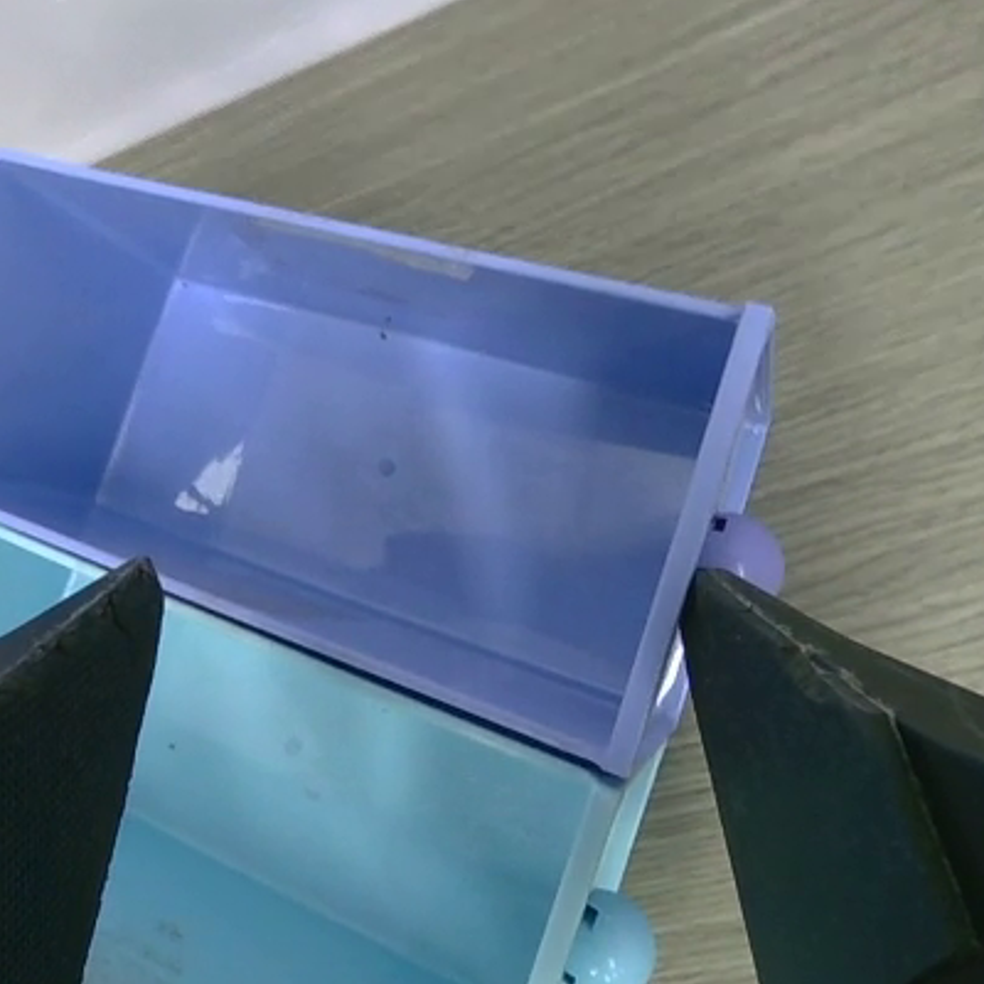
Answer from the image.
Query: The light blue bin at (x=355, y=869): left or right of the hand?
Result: Left.
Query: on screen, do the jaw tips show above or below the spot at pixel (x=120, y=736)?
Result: Above.
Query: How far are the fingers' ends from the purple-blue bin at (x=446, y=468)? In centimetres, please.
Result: 8.8 cm.
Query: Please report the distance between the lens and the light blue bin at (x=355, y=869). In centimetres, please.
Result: 22.9 cm.
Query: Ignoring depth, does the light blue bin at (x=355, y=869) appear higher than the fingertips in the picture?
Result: No.
